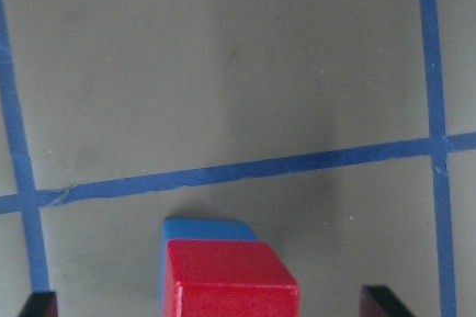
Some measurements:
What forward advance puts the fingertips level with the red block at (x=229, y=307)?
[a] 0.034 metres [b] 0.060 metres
a

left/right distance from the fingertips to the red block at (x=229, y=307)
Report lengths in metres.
0.012 metres right

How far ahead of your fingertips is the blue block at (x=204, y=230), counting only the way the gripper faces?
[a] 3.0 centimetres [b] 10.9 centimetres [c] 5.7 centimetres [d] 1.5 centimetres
b

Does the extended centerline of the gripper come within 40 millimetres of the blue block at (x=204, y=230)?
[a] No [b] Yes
b

